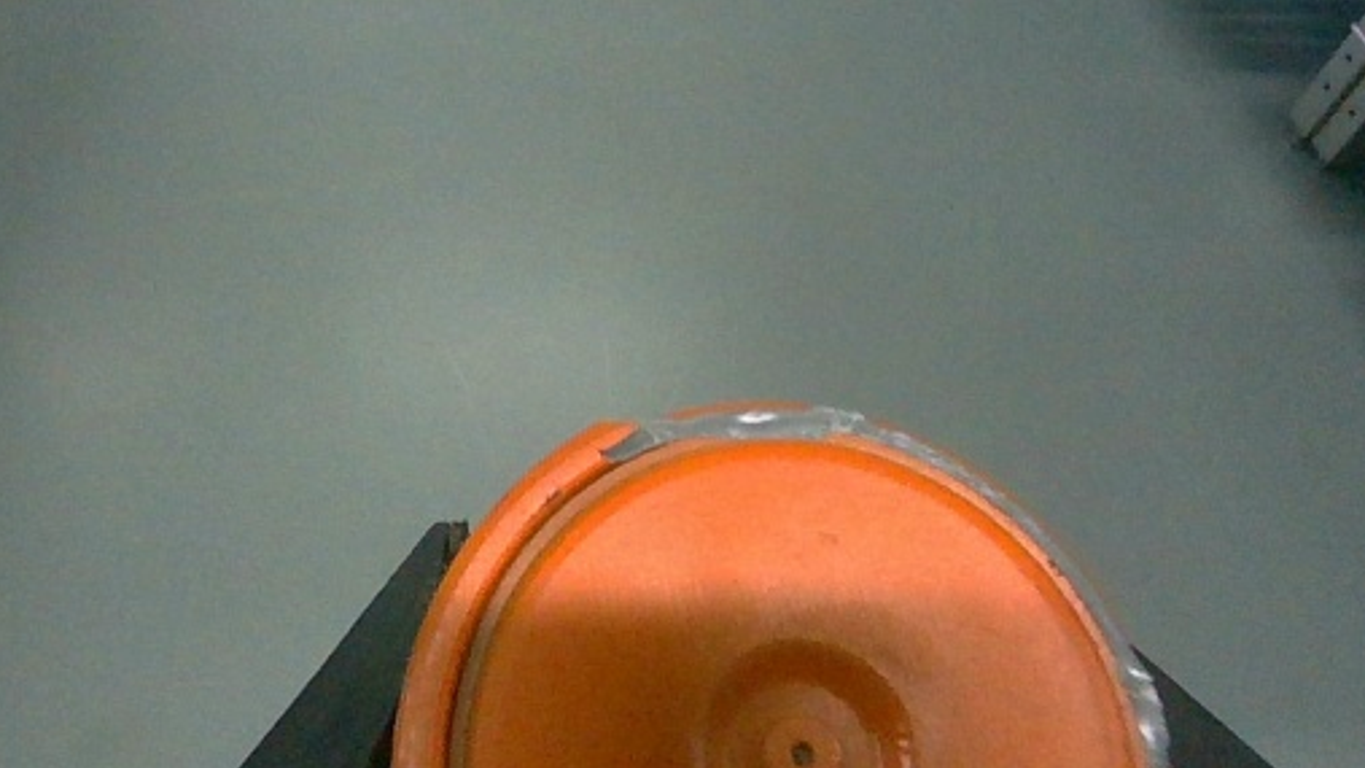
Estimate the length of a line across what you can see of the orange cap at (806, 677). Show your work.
Physical span ≈ 4.5 cm
Edge pixels: (410, 677), (1145, 677)
Span in the image = 1145 - 410 = 735 px
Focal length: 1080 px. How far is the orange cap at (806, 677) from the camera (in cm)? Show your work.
Distance from the camera = focal length × physical span / span in the image = 1080 × 4.5 / 735 = 6.6 cm
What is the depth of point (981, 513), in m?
0.07
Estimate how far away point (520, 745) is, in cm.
6.4
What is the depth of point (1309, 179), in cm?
159.4
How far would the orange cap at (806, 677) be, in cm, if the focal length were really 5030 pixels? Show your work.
Distance from the camera = focal length × physical span / span in the image = 5030 × 4.5 / 735 = 30.8 cm
